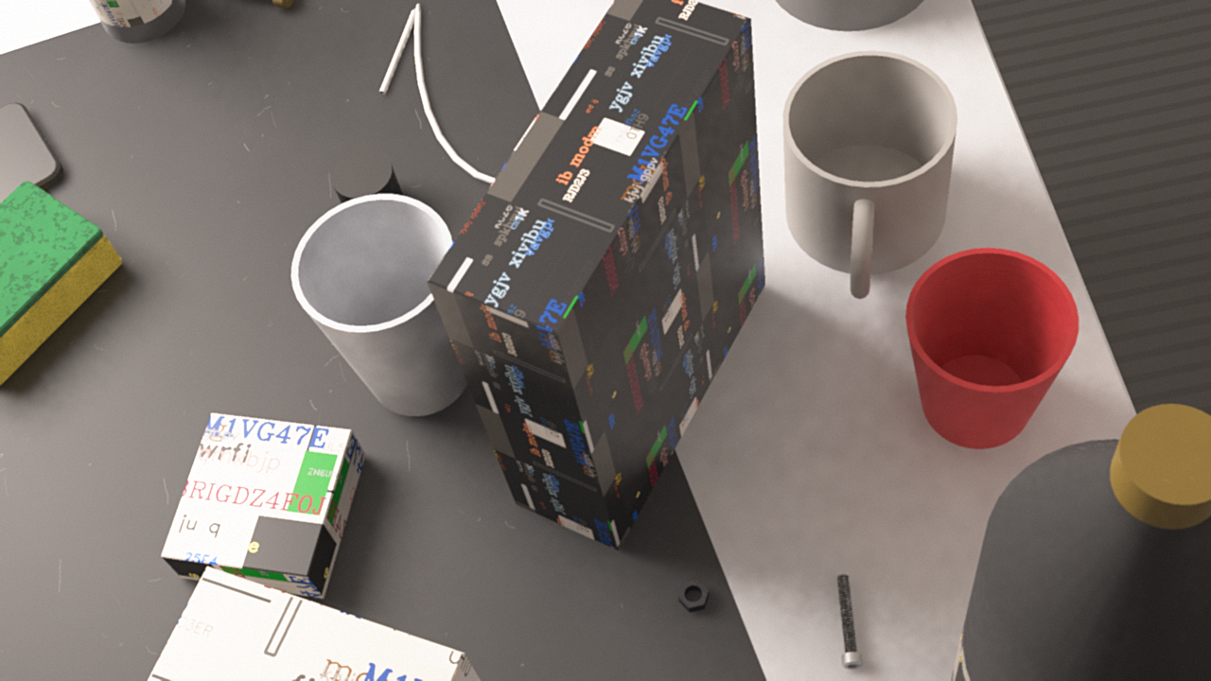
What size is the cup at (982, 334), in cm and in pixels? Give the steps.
Physical span ≈ 9.3 cm
Endpoints: (928, 421), (1031, 257)
Span in pixels = √((1031 − 928)² + (421 − 257)²) = 194 px
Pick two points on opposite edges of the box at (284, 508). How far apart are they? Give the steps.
Physical span ≈ 8.1 cm
Endpoints: (188, 481), (343, 526)
Span in pixels = √((343 − 188)² + (526 − 481)²) = 161 px
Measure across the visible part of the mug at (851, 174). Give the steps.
Physical span ≈ 8.2 cm
Endpoints: (784, 174), (950, 174)
Span in pixels = 950 − 784 = 166 px
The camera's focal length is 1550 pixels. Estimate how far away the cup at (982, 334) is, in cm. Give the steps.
Depth = focal length × physical span / span in pixels = 1550 × 9.3 / 194 = 74.3 cm
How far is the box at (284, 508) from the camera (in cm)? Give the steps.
Depth = focal length × physical span / span in pixels = 1550 × 8.1 / 161 = 78.0 cm
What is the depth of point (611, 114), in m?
0.627
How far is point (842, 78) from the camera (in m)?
0.807
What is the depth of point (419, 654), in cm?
66.1
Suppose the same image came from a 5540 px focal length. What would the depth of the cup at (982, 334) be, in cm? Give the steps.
Depth = focal length × physical span / span in pixels = 5540 × 9.3 / 194 = 265.6 cm
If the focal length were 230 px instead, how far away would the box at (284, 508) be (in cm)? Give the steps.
Depth = focal length × physical span / span in pixels = 230 × 8.1 / 161 = 11.6 cm
